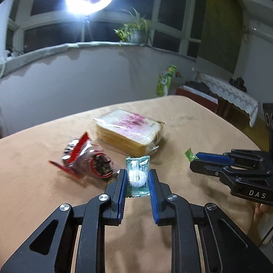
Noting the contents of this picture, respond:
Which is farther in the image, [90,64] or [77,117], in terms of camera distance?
[90,64]

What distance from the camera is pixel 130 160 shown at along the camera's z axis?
133 millimetres

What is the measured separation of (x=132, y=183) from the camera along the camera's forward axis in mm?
114

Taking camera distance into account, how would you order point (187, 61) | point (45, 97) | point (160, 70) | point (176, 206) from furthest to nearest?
point (187, 61)
point (160, 70)
point (45, 97)
point (176, 206)

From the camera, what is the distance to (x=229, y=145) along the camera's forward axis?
0.265 meters

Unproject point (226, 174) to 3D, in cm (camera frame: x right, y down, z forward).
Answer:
(9.9, 4.2, 11.4)

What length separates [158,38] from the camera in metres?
1.443

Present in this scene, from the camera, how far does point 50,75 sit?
48.8 centimetres

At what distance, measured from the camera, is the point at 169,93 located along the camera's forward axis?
923 mm

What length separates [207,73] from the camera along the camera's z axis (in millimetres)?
1168

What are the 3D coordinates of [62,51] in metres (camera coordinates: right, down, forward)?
(-0.362, -0.418, 0.452)

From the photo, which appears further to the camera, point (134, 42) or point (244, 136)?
point (134, 42)

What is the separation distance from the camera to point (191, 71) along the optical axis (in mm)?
1072

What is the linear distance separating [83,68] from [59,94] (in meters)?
0.189

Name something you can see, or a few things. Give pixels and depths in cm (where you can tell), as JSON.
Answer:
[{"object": "teal candy packet", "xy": [137, 177], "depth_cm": 11.8}, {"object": "green carton", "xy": [164, 80], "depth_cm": 89.5}, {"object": "lace-covered side table", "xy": [228, 92]}]

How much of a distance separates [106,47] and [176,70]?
63.0 centimetres

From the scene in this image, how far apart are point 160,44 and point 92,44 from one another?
1452mm

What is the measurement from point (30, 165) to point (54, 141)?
0.226 ft
